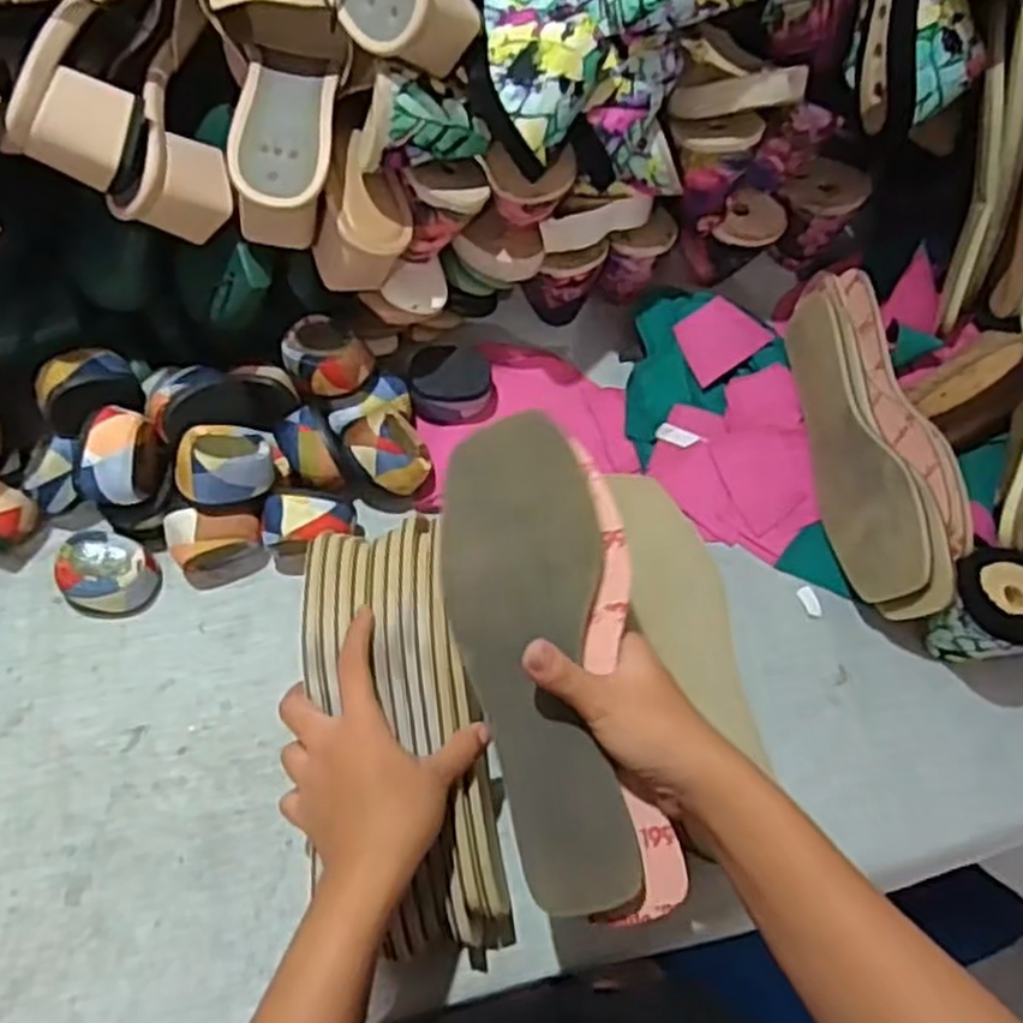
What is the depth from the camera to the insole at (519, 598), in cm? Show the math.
Edge pixels: (506, 416), (570, 918)
Real size parallel to the image plane ~ 24.8 cm
Size in the image = sqrt((570 - 506)**2 + (918 - 416)**2) = 506 px
Focal length ~ 890 px
Distance from the camera = focal length * real size / size in the image = 890 * 24.8 / 506 = 43.6 cm
